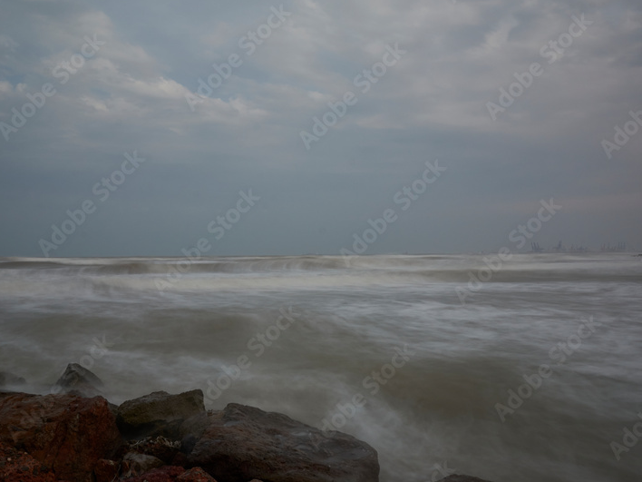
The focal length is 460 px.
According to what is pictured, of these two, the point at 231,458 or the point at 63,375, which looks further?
the point at 63,375

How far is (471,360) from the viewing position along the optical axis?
8.16 m

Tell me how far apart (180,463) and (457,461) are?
310 centimetres

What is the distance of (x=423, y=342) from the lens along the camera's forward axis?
9386mm

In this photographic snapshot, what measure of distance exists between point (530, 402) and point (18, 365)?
844 cm

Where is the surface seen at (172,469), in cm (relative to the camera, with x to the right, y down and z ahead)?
(-115, 177, 352)

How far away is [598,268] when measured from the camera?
34360 millimetres

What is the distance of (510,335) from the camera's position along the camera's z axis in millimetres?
10092

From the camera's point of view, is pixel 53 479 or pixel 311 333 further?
pixel 311 333

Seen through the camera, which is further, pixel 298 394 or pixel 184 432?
pixel 298 394

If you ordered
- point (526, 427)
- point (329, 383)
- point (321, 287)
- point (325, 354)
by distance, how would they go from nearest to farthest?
1. point (526, 427)
2. point (329, 383)
3. point (325, 354)
4. point (321, 287)

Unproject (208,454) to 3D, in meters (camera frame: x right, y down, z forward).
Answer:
(-0.88, 1.66, 3.55)

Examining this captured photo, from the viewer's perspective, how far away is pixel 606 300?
50.5 feet

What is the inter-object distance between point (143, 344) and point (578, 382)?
7.86 metres

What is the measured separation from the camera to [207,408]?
20.8ft

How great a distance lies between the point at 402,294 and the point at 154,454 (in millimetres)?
14183

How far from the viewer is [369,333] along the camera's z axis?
403 inches

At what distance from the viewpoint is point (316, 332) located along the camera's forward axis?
1020cm

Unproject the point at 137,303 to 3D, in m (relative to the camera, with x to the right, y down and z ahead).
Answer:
(-5.49, 1.89, 13.50)

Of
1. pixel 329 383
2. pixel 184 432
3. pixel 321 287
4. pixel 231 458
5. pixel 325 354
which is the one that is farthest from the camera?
pixel 321 287

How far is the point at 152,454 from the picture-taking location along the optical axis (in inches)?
158

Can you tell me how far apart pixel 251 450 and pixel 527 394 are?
491 centimetres

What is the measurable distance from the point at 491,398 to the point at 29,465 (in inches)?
227
